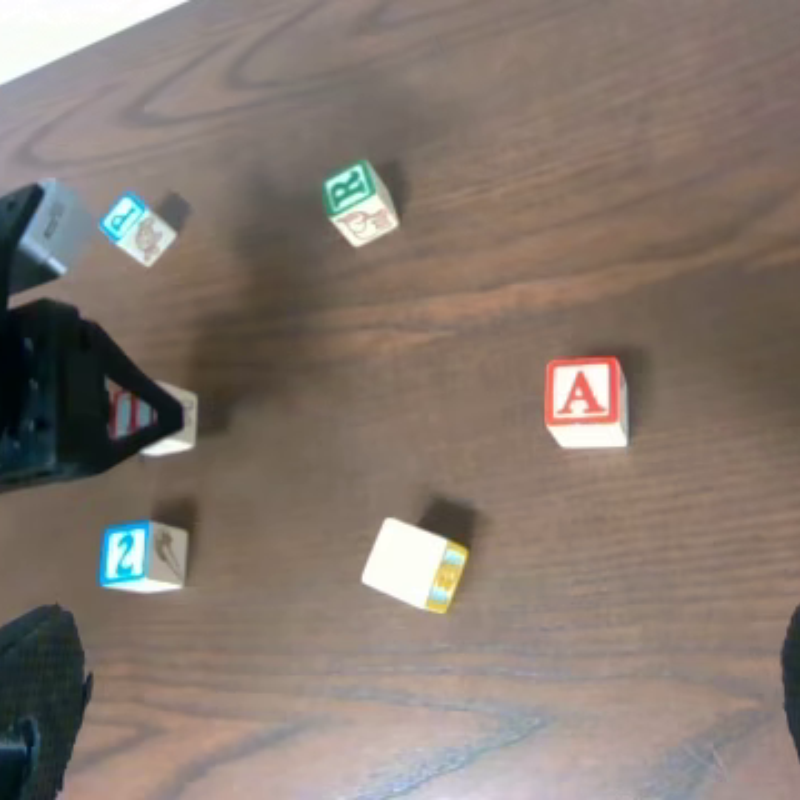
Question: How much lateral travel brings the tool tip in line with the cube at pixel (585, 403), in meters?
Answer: 0.066 meters to the right

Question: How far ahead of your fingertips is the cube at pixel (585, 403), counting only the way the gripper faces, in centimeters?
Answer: about 19.8 centimeters

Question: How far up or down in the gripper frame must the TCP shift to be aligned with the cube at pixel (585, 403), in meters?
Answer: 0.055 meters down

